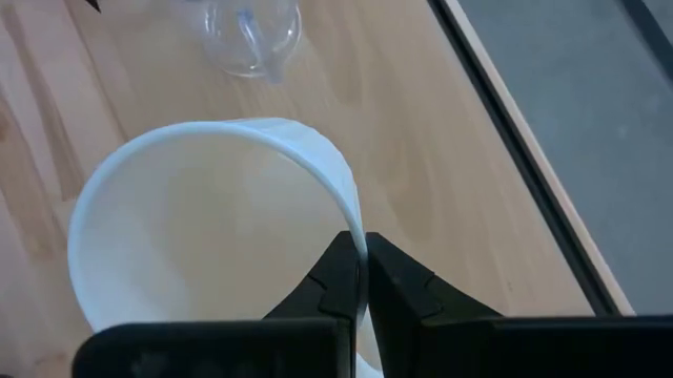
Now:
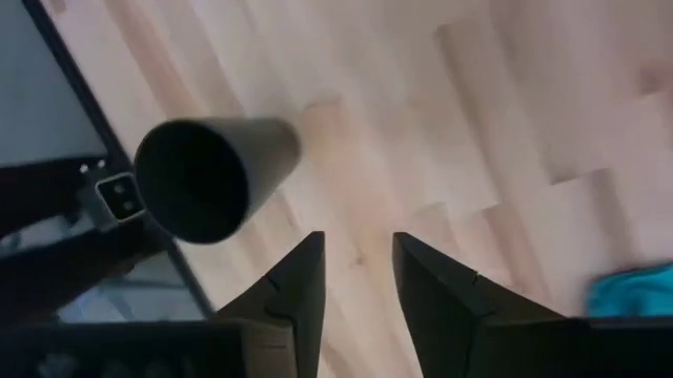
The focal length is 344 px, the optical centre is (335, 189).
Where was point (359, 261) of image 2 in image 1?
out of view
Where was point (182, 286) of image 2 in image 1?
out of view
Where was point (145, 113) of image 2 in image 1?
out of view
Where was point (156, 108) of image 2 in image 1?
out of view
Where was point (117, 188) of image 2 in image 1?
out of view
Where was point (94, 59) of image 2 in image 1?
out of view
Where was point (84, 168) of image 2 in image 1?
out of view
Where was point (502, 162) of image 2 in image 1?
out of view
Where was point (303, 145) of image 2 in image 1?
out of view
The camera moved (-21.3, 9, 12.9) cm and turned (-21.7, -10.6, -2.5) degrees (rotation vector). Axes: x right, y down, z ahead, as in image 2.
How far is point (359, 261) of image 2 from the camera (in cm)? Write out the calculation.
Match in image 1: out of view, so can't triangulate
Depth: about 33.9 cm
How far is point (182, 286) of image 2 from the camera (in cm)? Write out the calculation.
Match in image 1: out of view, so can't triangulate
Depth: about 38.9 cm
